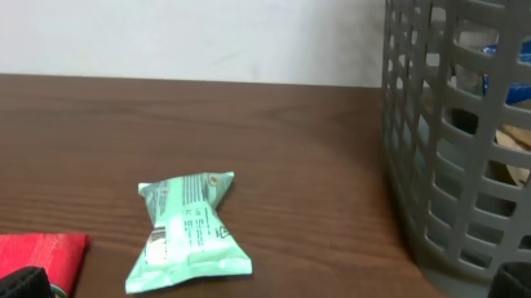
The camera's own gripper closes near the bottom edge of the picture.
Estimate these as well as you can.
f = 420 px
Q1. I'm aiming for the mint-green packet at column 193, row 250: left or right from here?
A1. left

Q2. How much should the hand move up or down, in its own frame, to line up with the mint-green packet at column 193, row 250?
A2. down by 12.7 cm

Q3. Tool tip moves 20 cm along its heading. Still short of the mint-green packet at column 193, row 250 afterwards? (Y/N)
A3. N

